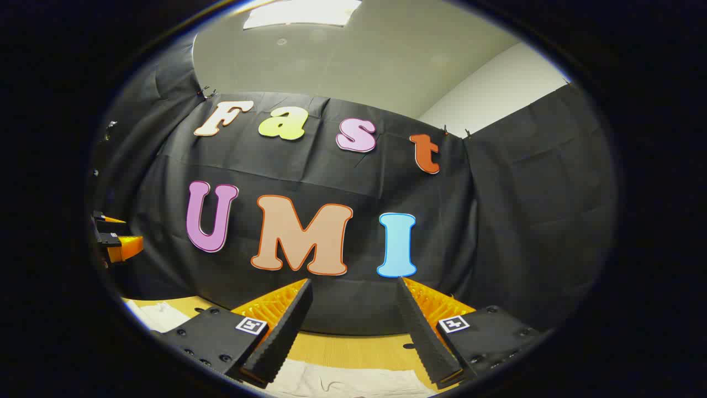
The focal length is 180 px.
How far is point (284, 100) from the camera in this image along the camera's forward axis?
2.276 feet

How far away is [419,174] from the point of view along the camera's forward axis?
2.539ft

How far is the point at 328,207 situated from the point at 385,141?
43.6 cm

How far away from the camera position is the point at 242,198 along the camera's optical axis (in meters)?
0.552

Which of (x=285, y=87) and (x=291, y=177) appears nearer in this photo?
(x=291, y=177)

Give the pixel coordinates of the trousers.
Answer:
(348, 381)

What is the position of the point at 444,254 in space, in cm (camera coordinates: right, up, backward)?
(39.8, -25.6, -68.1)

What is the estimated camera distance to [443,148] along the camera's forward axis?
2.862ft

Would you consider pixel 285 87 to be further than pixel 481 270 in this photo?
Yes

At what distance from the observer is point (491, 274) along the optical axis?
0.622 metres

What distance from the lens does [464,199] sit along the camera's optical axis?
78.5cm

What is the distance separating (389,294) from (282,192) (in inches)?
23.79

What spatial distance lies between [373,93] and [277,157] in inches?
60.65

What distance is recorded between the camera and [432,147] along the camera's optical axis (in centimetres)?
83.9

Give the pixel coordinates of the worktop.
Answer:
(342,348)

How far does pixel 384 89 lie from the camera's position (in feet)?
4.844

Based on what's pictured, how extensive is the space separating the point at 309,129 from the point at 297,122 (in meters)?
0.067

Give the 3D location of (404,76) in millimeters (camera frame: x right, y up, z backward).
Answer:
(479, 1387, -1233)

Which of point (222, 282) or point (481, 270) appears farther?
point (481, 270)
